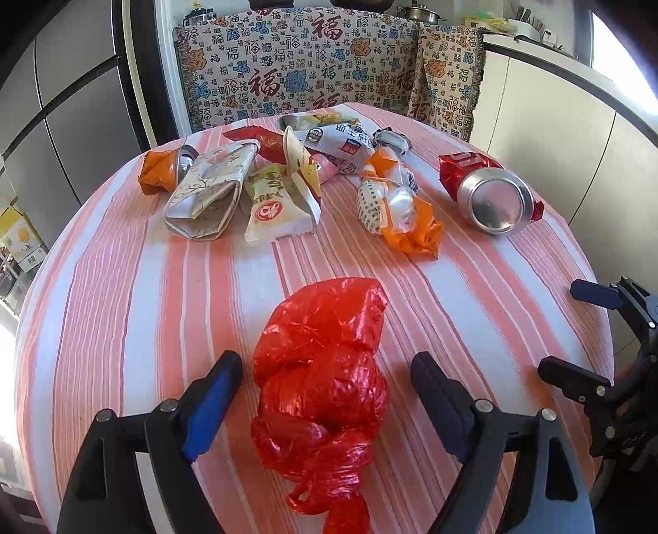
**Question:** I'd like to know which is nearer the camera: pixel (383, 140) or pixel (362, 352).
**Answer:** That's pixel (362, 352).

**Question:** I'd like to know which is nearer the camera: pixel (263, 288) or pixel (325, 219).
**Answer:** That's pixel (263, 288).

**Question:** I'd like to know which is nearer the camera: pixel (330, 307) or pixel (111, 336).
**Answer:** That's pixel (330, 307).

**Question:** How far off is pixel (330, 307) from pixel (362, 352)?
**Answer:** They're about 0.8 inches apart.

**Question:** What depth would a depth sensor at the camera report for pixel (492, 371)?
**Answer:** About 4.4 inches.

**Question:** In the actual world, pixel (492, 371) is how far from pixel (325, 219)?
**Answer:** About 6.0 inches apart.

